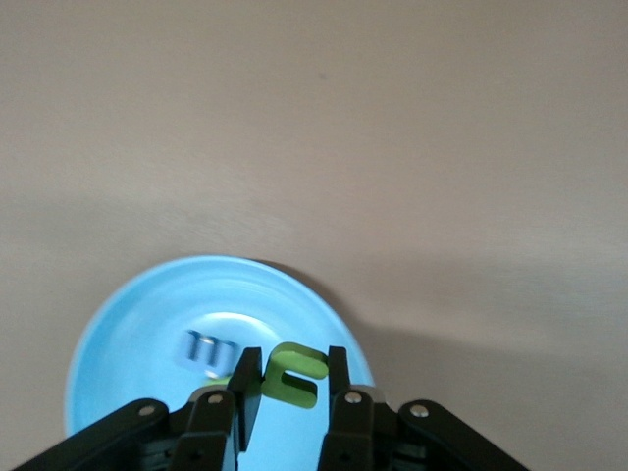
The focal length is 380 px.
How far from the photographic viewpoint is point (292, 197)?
0.26m

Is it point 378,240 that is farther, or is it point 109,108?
point 109,108

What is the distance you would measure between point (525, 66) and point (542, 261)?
0.13 metres

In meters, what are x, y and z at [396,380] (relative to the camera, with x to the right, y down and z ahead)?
(0.051, 0.091, 0.245)

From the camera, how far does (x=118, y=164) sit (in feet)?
0.90

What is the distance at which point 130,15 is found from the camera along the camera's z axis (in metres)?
0.28

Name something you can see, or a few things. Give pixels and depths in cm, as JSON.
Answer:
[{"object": "small green letter", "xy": [286, 357], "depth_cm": 14.9}, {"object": "blue plate", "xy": [137, 324], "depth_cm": 25.3}]

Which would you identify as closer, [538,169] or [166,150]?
[538,169]

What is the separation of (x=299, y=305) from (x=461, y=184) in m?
0.13

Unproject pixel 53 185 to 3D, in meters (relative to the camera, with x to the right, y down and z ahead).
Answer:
(-0.195, -0.040, 0.279)

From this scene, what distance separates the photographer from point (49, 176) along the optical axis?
0.28m

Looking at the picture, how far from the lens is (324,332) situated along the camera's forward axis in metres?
0.23

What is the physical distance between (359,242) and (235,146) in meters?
0.11

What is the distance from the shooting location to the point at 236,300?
0.25 metres

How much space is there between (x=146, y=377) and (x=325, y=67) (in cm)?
24.4

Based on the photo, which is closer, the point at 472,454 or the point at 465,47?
the point at 472,454

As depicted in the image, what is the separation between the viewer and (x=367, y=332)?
248mm

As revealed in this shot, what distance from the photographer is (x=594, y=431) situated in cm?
23.1
